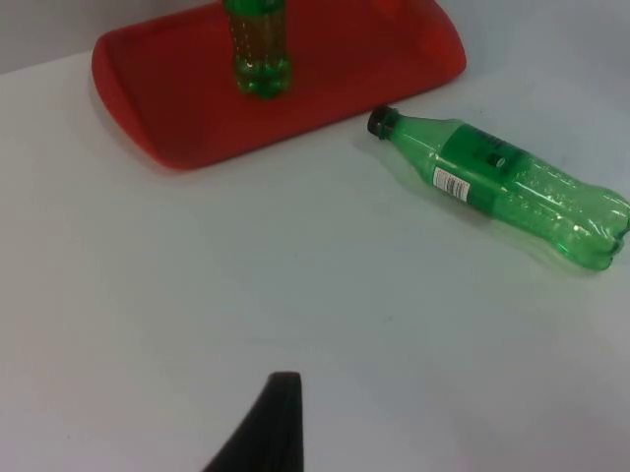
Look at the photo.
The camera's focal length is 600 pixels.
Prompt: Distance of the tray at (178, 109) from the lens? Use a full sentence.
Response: The tray at (178, 109) is at a depth of 62.3 cm.

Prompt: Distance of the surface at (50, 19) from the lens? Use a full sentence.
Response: The surface at (50, 19) is at a depth of 65.4 cm.

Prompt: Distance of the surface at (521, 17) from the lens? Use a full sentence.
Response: The surface at (521, 17) is at a depth of 73.4 cm.

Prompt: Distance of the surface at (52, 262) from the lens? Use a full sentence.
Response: The surface at (52, 262) is at a depth of 50.3 cm.

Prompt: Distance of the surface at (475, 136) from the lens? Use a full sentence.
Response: The surface at (475, 136) is at a depth of 51.8 cm.

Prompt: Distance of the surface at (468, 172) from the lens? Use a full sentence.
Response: The surface at (468, 172) is at a depth of 50.4 cm.

